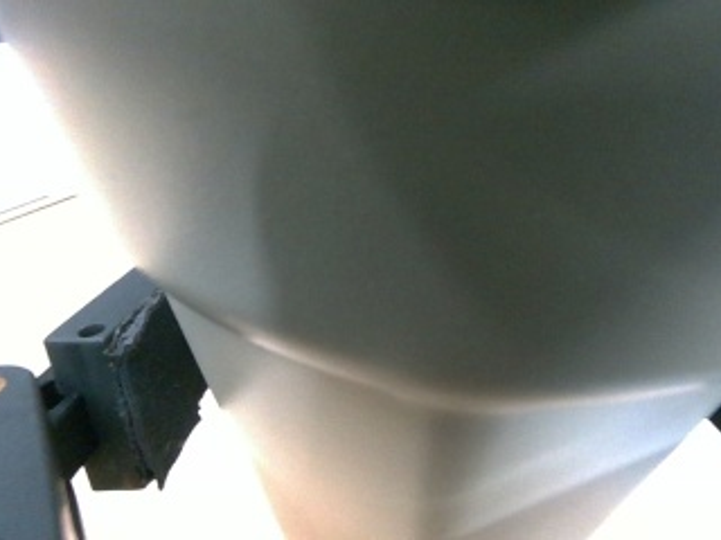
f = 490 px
Operator: Estimate depth: point (14, 163).
Robot: Approximately 258 millimetres.
Operator: Estimate depth: point (28, 131).
Robot: Approximately 284 millimetres.
Operator: Estimate depth: point (91, 239).
Robot: Approximately 234 millimetres.
Operator: Estimate depth: point (1, 239).
Robot: Approximately 235 millimetres.
Operator: Estimate depth: point (41, 178).
Robot: Approximately 247 millimetres.
Operator: Estimate depth: point (64, 239).
Robot: Approximately 234 millimetres.
Operator: What's the distance from my viewpoint to point (61, 257)?
Robot: Approximately 224 millimetres.
Operator: What's the straight distance from point (14, 163) over to point (28, 131)?
Robot: Approximately 36 millimetres.
